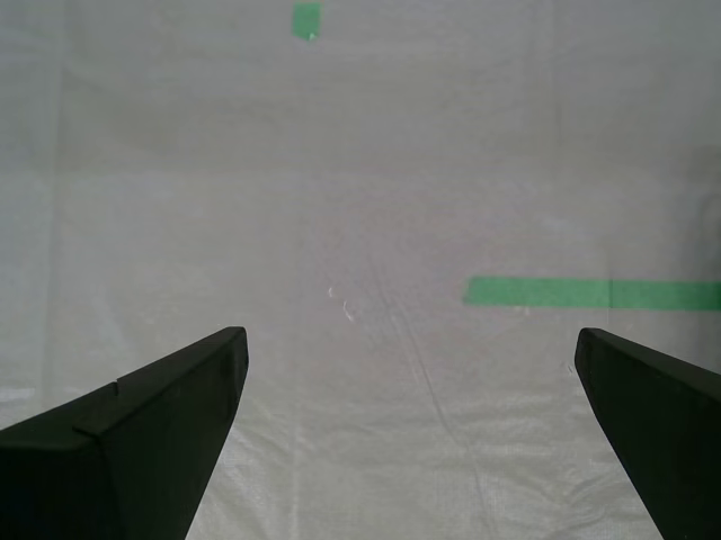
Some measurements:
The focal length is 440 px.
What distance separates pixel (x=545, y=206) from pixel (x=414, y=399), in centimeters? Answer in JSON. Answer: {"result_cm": 15.6}
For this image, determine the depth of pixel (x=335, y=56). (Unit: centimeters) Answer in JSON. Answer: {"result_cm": 30.5}
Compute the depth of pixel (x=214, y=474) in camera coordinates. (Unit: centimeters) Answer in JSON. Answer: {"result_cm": 29.0}
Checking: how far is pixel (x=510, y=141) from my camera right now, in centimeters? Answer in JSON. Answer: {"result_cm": 29.8}
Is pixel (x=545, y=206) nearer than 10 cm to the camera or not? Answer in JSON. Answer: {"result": false}
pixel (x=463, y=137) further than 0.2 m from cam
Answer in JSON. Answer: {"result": true}
